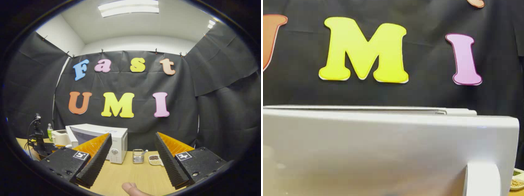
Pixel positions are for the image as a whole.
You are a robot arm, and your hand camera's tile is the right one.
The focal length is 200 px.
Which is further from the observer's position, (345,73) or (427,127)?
(345,73)

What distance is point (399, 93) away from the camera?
0.828 meters

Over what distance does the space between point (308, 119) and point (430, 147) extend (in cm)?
10.6

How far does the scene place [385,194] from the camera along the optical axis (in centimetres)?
14.4

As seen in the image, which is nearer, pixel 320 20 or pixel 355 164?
pixel 355 164

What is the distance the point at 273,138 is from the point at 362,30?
0.716 meters

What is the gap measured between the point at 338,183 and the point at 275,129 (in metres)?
0.085

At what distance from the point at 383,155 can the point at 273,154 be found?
4.65 inches

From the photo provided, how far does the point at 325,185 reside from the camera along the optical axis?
0.156 meters

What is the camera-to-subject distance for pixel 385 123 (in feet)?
0.483

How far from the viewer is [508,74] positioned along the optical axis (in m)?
1.031

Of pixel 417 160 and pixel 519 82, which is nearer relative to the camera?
pixel 417 160

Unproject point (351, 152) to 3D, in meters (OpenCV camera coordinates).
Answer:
(-0.034, 0.049, 0.151)

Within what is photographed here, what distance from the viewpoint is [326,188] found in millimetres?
156

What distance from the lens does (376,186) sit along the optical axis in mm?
146

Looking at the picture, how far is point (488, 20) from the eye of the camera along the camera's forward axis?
104.4 cm

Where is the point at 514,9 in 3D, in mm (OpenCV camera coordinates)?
(847, -745, 1095)
